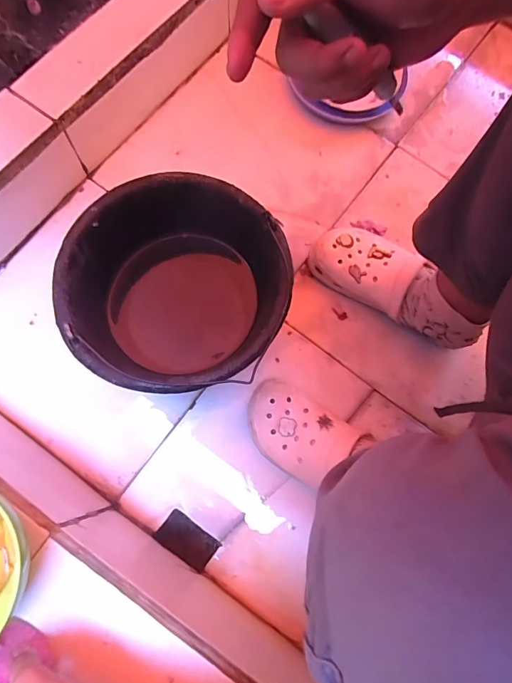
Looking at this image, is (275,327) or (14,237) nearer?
(275,327)

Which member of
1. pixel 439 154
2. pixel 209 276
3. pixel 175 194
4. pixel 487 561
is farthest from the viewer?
pixel 439 154

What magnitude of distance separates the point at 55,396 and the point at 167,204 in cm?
33.9

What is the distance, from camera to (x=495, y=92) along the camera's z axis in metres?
0.769

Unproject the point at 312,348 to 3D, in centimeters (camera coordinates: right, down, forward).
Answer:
(8.8, 1.2, 63.2)

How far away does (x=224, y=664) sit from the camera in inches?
14.24

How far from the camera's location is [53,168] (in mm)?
625

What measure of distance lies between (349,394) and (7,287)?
1.849 feet

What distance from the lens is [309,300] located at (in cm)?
67.4

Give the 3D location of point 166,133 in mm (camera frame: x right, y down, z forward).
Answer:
(-156, -363, 718)

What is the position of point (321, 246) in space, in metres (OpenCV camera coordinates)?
(0.100, -0.145, 0.622)

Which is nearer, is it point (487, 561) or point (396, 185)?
point (487, 561)

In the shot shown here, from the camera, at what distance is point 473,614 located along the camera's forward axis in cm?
12.2

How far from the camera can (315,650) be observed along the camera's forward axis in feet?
0.586

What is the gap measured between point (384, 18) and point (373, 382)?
501 mm

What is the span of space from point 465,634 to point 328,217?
0.654m

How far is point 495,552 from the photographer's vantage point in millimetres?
128

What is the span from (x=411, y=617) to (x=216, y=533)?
489mm

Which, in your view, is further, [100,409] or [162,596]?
[100,409]

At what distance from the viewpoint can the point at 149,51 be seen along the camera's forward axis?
0.647 meters

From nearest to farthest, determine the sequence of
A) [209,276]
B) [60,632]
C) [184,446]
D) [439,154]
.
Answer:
[60,632]
[184,446]
[209,276]
[439,154]

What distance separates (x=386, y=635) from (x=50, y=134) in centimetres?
69.5

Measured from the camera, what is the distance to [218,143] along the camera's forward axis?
742 millimetres
